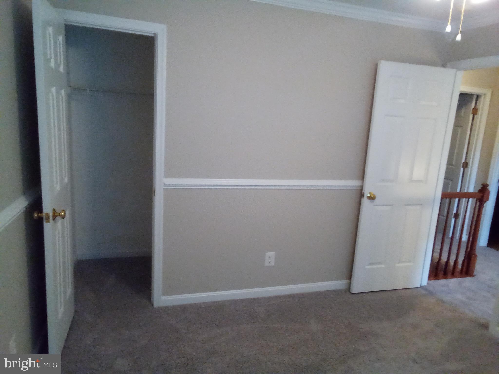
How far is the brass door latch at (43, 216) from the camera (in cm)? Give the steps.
Opposite edges: (33, 216), (50, 218)
Physical size ≈ 9.7 cm
Size in the image = √((50 - 33)² + (218 - 216)²) = 17 px
Focal length ≈ 360 px
Depth = focal length · physical size / size in the image = 360 · 9.7 / 17 = 205.4 cm
